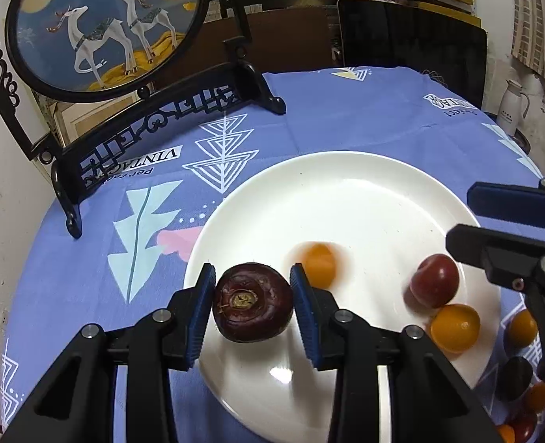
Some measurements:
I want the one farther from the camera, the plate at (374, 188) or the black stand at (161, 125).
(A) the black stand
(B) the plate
A
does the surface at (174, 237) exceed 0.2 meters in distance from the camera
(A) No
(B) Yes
B
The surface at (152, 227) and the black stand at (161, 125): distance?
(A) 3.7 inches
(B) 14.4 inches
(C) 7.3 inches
C
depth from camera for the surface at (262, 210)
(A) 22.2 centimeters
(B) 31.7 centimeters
A
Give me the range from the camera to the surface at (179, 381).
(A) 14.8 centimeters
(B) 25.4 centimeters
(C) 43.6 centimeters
A
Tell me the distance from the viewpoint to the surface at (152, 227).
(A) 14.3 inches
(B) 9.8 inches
B
